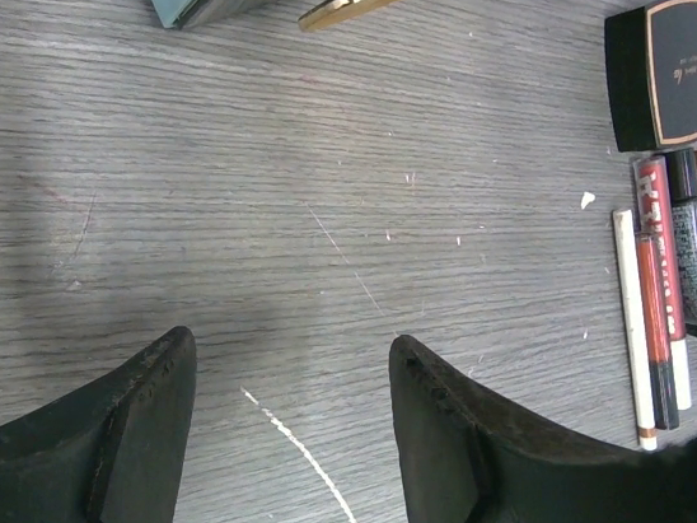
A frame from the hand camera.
Do you know how far the fingertips are from the black compact at pixel [663, 37]? Reply in plain English.
The distance separating the black compact at pixel [663, 37] from the fingertips is 22.4 centimetres.
